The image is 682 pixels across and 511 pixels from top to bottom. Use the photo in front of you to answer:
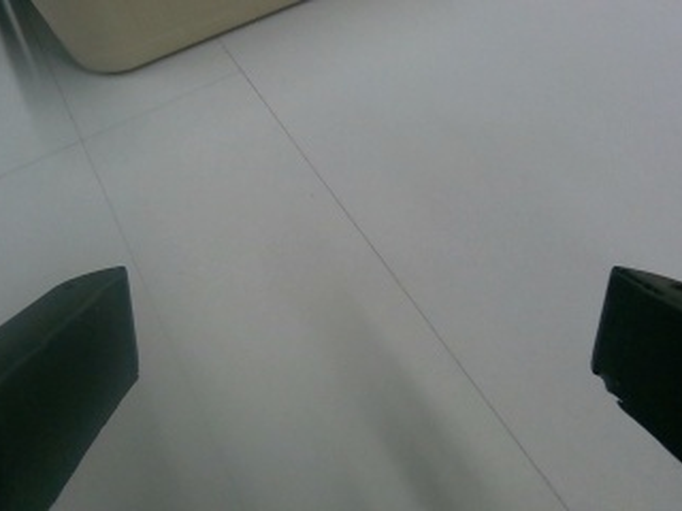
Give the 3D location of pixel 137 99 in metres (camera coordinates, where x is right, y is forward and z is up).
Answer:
(-0.110, 0.244, 0.085)

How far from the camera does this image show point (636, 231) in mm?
204

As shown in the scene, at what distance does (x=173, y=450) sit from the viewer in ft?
0.54

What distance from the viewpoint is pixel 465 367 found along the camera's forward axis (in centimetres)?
17.7

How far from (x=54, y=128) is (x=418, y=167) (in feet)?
0.62

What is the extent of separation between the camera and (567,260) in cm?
19.7

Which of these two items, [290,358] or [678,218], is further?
[678,218]

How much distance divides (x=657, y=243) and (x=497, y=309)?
77 millimetres

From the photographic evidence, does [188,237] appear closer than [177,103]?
Yes

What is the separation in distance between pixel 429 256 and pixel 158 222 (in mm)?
122

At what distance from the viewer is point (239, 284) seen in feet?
0.63

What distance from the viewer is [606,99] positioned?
240 mm

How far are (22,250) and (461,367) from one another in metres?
0.20

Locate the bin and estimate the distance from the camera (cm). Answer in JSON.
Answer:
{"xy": [148, 26], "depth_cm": 23.4}

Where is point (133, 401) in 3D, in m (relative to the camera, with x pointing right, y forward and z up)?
(-0.078, 0.171, -0.055)

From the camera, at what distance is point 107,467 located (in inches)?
6.32

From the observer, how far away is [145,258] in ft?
0.65

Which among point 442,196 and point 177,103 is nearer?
point 442,196
